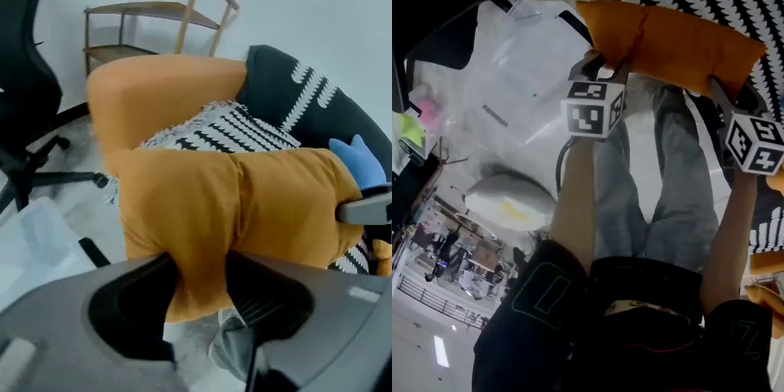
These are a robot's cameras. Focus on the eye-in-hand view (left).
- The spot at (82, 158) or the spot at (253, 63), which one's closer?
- the spot at (253, 63)
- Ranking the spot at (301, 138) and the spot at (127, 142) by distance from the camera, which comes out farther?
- the spot at (301, 138)
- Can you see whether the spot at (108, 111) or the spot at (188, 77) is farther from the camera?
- the spot at (188, 77)
